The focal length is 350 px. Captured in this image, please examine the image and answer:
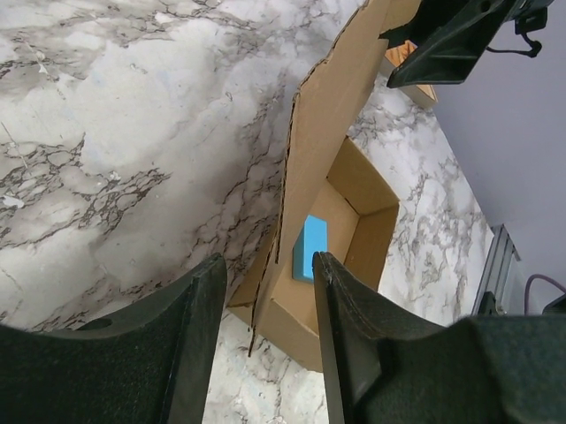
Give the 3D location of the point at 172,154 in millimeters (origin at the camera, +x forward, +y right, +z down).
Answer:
(253, -83, -46)

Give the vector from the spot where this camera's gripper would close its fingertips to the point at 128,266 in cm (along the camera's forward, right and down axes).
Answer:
(6.3, -8.9, 1.2)

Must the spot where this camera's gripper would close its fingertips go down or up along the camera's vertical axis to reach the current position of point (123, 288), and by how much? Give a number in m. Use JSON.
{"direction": "down", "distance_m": 0.025}

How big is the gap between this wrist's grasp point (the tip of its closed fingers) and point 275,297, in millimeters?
137

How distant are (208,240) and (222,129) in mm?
98

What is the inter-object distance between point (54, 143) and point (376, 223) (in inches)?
11.03

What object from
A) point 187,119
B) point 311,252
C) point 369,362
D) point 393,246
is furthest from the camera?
point 393,246

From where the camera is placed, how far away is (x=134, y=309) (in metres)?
0.085

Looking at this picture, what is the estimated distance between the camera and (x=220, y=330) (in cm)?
24.1

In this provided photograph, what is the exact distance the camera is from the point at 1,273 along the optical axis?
0.171 meters

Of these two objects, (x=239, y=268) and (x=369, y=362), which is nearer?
(x=369, y=362)

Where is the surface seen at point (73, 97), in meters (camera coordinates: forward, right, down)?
(0.216, -0.134, -0.075)

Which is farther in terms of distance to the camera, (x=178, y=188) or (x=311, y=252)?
(x=311, y=252)

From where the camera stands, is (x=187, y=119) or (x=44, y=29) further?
(x=187, y=119)

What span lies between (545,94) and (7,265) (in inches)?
29.15

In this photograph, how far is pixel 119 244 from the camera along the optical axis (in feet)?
0.696

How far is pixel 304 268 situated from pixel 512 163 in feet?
1.865

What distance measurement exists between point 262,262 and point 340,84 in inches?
5.70

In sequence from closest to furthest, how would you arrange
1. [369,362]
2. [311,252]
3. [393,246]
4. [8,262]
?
[369,362]
[8,262]
[311,252]
[393,246]

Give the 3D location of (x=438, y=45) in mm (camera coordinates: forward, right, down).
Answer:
(263, 116, -131)

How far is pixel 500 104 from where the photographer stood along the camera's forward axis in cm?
61.6

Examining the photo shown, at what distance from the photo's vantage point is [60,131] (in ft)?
0.676

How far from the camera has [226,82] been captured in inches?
12.16

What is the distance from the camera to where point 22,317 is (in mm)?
171

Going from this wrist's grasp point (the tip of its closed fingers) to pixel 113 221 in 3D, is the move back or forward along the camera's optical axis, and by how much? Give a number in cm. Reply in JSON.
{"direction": "forward", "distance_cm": 6.4}

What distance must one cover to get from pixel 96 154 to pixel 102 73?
2.36 inches

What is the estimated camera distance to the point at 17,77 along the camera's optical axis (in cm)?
19.8
